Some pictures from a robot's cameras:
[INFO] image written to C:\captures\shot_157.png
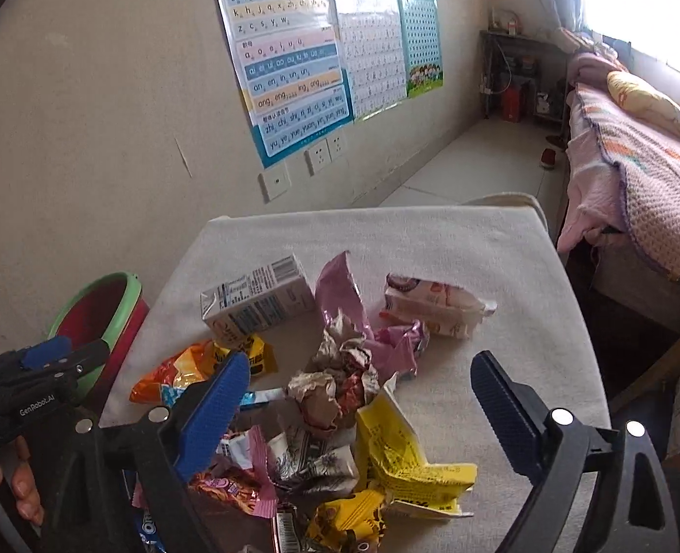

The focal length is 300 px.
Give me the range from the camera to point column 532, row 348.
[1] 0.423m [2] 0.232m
2
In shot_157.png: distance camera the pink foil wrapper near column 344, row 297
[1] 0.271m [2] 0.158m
1
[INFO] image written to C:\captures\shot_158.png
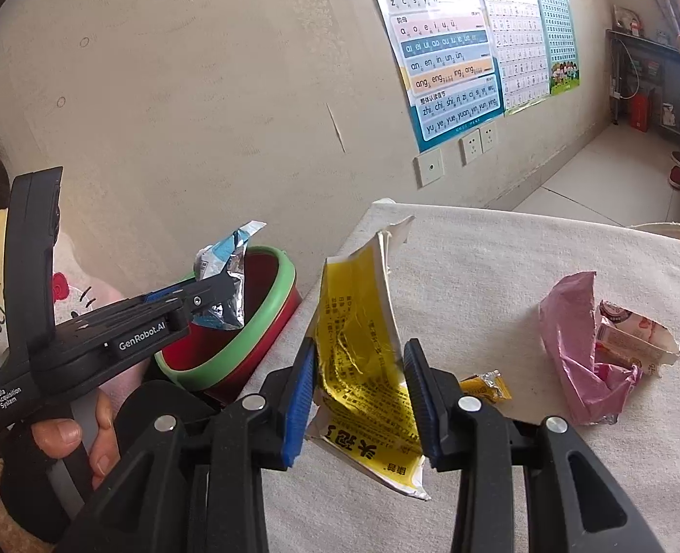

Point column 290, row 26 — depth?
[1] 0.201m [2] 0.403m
2
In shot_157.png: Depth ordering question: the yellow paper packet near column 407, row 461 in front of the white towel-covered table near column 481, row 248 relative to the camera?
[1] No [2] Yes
2
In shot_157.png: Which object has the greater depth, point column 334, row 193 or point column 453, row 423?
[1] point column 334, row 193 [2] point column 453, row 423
1
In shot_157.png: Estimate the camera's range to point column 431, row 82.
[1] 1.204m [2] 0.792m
1
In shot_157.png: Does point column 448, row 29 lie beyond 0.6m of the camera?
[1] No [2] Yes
2
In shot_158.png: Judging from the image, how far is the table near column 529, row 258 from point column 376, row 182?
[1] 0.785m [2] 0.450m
2
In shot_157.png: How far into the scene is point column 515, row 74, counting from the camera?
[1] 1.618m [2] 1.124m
1
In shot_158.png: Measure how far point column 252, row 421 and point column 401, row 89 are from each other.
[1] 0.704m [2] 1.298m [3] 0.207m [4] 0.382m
1
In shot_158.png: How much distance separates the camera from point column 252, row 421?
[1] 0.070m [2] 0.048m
1
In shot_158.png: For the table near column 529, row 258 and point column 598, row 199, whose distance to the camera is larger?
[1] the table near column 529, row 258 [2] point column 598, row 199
2
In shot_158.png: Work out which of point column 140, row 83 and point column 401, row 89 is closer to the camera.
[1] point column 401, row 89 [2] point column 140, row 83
2
